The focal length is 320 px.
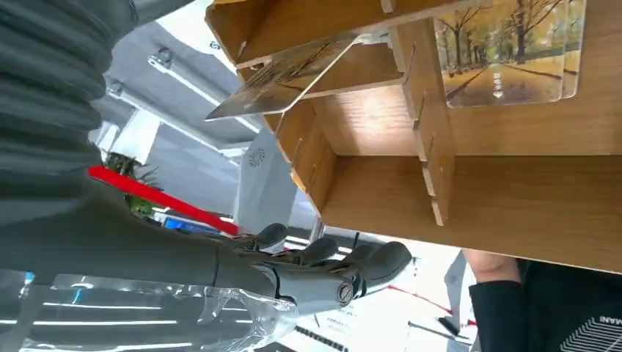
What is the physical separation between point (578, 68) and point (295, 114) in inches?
6.33

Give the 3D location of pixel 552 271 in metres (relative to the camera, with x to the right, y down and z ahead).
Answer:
(0.489, 0.190, 0.638)

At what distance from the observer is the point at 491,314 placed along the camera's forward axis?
0.651 metres

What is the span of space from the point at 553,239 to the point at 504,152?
0.187 ft

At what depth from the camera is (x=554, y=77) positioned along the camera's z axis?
0.151m

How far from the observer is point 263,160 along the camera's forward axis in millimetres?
1384

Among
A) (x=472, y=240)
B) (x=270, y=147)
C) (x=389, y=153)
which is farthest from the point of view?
(x=270, y=147)

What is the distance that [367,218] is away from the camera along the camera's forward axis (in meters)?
0.234

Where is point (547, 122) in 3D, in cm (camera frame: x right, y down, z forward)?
(12.7, -3.0, 17.0)

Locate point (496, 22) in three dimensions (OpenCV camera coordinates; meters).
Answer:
(0.086, -0.073, 0.146)

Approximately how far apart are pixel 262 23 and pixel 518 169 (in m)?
0.179

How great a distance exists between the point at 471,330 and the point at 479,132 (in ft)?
11.425

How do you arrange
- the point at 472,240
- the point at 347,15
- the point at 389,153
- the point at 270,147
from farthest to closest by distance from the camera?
the point at 270,147
the point at 389,153
the point at 472,240
the point at 347,15

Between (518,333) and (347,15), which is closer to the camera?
(347,15)

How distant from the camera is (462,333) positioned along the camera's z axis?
299.5cm

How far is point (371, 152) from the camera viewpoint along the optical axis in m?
0.253

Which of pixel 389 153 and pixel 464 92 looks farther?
pixel 389 153

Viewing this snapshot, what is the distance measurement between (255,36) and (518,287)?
73.4 cm

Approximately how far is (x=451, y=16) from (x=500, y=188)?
10.4 centimetres

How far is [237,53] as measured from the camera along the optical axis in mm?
189

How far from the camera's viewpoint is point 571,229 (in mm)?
163

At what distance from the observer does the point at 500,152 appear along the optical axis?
0.196 meters
